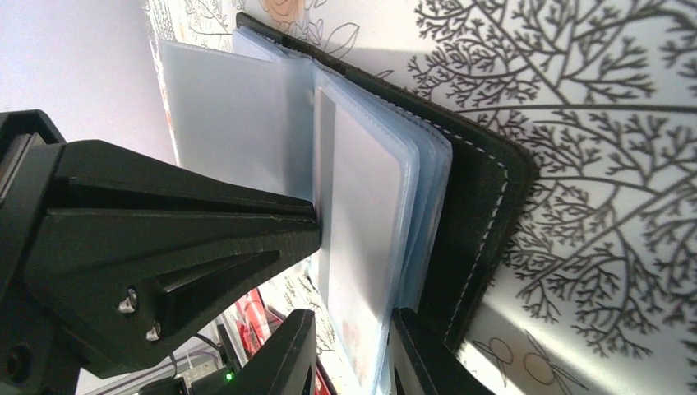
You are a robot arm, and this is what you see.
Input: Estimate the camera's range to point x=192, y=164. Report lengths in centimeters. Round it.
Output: 15 centimeters
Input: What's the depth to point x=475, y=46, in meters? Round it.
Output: 0.07 meters
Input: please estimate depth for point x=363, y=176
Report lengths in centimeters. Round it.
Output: 9 centimeters
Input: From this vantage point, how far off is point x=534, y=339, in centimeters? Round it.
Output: 7 centimeters
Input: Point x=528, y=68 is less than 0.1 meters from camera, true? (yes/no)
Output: yes
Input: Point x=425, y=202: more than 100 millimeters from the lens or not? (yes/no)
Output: no
